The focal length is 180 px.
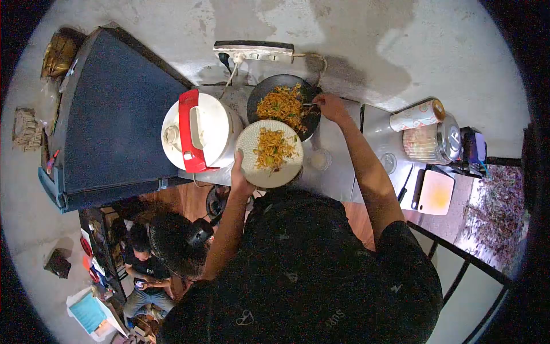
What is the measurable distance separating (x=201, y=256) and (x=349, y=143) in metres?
0.780

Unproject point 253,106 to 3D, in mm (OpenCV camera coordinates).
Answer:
(-48, -229, 615)

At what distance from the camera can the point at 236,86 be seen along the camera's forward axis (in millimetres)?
723

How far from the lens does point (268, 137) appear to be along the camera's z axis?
1.769ft

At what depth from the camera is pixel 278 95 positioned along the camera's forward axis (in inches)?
22.96

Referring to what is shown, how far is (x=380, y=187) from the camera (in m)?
0.348

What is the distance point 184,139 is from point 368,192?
521mm

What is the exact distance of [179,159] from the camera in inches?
20.27

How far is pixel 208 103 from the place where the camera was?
50.0cm

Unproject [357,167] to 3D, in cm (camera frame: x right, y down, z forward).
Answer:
(23.1, -0.3, 40.7)

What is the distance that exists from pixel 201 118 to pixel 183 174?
358mm

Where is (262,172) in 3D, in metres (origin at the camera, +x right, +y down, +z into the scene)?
(-0.013, 0.012, 0.543)

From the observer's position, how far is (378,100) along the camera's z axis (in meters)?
0.586

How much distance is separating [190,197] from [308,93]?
141.1 centimetres

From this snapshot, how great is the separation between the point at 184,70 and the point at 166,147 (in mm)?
385

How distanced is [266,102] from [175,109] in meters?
0.318

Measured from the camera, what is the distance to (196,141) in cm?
49.6

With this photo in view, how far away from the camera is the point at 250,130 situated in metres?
0.551
